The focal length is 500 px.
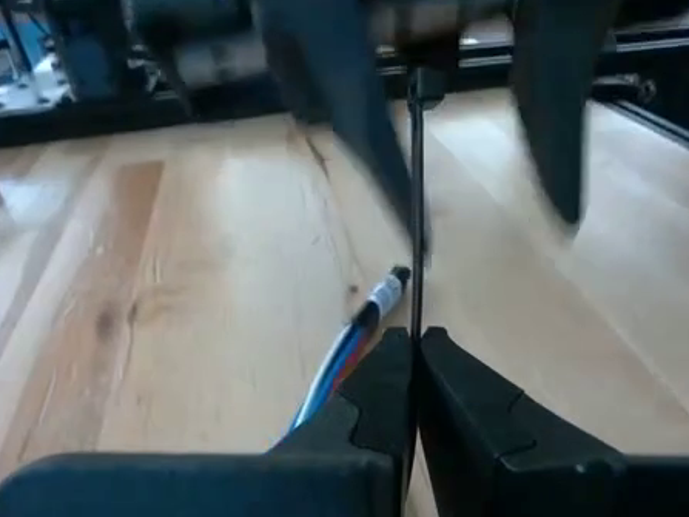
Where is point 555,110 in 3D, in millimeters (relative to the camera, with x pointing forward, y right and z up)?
(129, 55, 39)

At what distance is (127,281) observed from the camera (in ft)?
0.726

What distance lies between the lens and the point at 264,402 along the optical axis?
0.162 meters

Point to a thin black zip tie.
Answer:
(415, 184)

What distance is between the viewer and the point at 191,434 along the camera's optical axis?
0.505ft

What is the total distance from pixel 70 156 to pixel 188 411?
259 mm

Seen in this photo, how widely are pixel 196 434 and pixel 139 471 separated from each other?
0.424ft

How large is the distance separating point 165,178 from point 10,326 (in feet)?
0.431

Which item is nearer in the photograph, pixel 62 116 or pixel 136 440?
pixel 136 440

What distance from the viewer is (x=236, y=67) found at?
16.5cm

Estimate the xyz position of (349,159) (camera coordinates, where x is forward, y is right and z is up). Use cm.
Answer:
(31.2, 0.3, 6.1)

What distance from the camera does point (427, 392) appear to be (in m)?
0.086

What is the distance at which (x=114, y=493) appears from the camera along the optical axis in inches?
1.39

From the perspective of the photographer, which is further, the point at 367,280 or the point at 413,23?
the point at 367,280

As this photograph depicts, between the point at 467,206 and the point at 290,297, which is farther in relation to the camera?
the point at 467,206

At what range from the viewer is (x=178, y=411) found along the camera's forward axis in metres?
0.162

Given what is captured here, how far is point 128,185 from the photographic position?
0.302 m

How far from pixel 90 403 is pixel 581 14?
0.622 ft
